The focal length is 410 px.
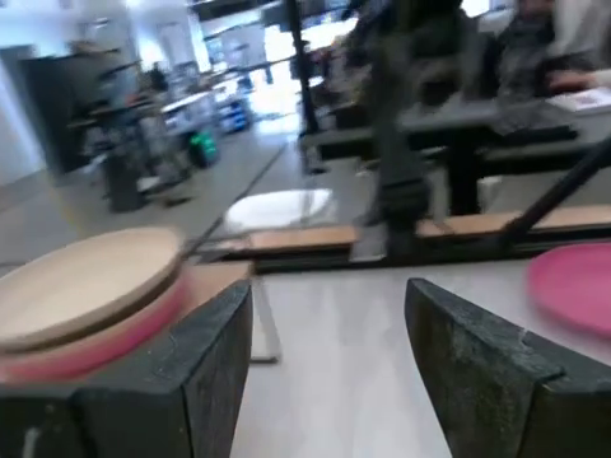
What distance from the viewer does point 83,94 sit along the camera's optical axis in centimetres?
370.1

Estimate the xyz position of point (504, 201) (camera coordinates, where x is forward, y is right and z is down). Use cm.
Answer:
(87.2, 41.6, -5.7)

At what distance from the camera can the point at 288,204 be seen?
159.1cm

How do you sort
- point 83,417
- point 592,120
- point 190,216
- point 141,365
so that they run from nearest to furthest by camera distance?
point 83,417
point 141,365
point 592,120
point 190,216

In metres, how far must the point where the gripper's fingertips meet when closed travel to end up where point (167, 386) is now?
0.059

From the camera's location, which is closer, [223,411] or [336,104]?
[223,411]

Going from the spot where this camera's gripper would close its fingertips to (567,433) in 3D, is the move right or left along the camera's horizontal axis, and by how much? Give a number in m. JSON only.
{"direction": "right", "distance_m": 0.027}

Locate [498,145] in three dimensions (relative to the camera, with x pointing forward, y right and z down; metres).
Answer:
(0.911, 0.421, -0.182)

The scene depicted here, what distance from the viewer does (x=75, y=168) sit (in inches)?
197.27

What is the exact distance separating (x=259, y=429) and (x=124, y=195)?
373.7 cm

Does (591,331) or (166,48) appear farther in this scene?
(166,48)

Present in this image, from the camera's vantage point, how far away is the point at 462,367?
0.256 ft

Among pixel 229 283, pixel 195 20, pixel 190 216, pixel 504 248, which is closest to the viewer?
pixel 229 283

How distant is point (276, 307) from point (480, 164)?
574 millimetres

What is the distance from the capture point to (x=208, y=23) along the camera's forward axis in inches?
177.54

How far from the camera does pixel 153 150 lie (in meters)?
4.152

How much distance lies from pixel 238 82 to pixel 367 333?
4.673 meters

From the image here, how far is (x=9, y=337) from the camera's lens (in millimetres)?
297

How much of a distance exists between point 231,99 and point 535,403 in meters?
5.055

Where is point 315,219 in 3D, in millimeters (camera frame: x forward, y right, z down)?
(1440, 32, -33)

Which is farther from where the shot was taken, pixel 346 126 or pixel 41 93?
pixel 41 93

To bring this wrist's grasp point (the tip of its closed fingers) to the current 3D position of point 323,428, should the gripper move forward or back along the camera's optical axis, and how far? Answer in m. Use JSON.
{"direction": "forward", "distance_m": 0.309}

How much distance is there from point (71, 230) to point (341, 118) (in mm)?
3277

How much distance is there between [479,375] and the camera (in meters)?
0.072

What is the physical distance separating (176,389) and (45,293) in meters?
0.419

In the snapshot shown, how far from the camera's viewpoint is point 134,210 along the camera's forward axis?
12.210ft

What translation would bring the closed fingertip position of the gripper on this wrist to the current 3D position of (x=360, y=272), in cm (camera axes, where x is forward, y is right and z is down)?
(56.5, 8.3, 5.1)
